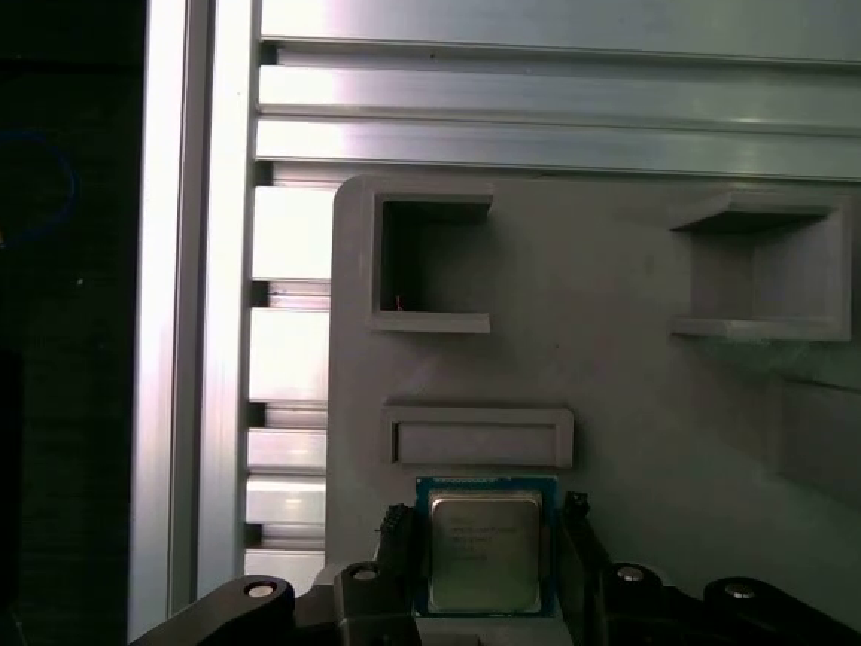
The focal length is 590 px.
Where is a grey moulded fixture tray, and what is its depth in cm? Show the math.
Position in the image: (770, 252)
Endpoints: (690, 265), (849, 265)
Size in the image = 849 − 690 = 159 px
True size ≈ 4.6 cm
Distance from the camera = focal length × true size / size in the image = 590 × 4.6 / 159 = 17.1 cm
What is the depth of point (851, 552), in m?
0.190
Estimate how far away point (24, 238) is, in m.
1.032
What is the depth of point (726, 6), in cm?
19.8
